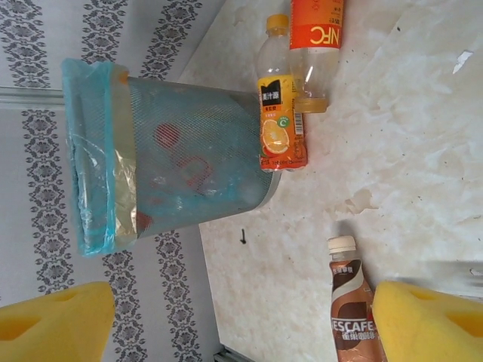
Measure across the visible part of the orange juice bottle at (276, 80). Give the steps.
Real span ≈ 20.2 cm
Endpoints: (271, 16), (284, 169)
Span in pixels = √((284 - 271)² + (169 - 16)²) = 154 px
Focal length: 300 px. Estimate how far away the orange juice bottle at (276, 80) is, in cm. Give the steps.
Distance from the camera = focal length · real span / span in pixels = 300 · 20.2 / 154 = 39.4 cm
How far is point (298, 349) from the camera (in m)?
0.481
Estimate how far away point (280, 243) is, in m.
0.494
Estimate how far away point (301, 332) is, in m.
0.469
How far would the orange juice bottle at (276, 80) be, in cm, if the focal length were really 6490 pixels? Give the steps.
Distance from the camera = focal length · real span / span in pixels = 6490 · 20.2 / 154 = 851.3 cm
